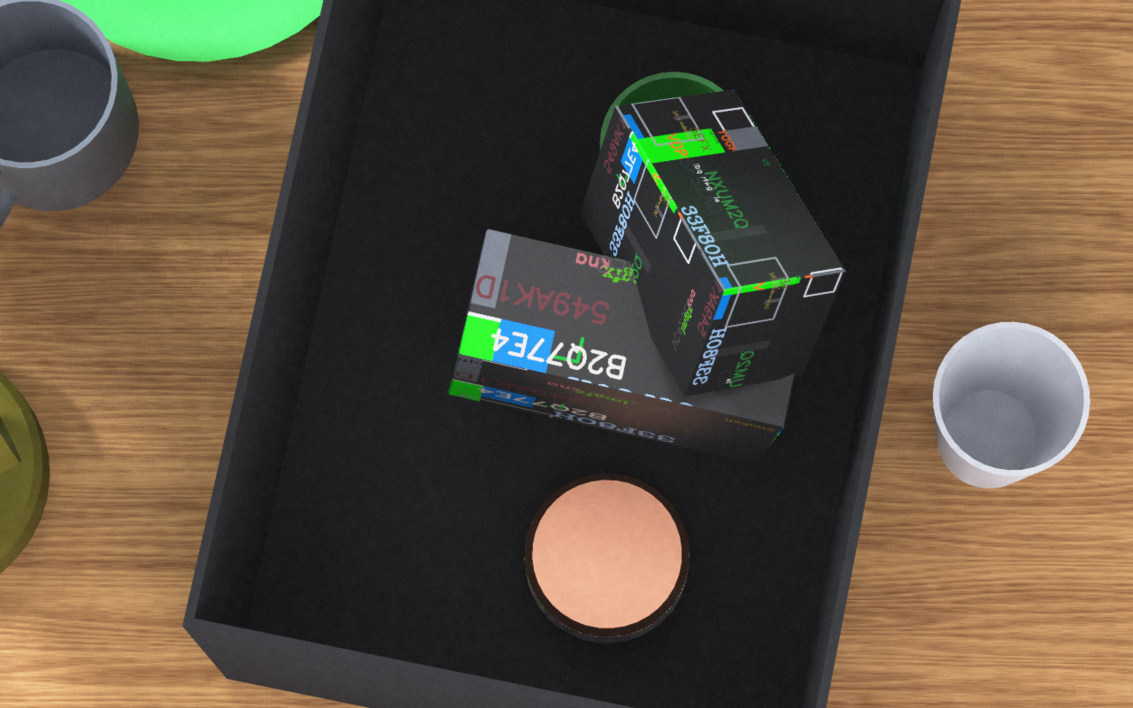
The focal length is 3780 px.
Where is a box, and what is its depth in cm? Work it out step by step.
Location: (712, 241)
Edge pixels: (634, 104), (788, 375)
Size in pixels = sqrt((788 - 634)^2 + (375 - 104)^2) = 312 px
Real size: about 15.2 cm
Depth = focal length * real size / size in pixels = 3780 * 15.2 / 312 = 184.2 cm
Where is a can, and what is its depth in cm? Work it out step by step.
Location: (606, 557)
Edge pixels: (607, 473), (607, 642)
Size in pixels = 642 - 473 = 169 px
Real size: about 8.7 cm
Depth = focal length * real size / size in pixels = 3780 * 8.7 / 169 = 194.6 cm
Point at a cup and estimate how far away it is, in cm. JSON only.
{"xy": [1008, 404], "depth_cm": 199.3}
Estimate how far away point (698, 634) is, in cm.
197.1
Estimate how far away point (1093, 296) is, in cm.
200.8
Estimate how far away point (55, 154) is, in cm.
202.2
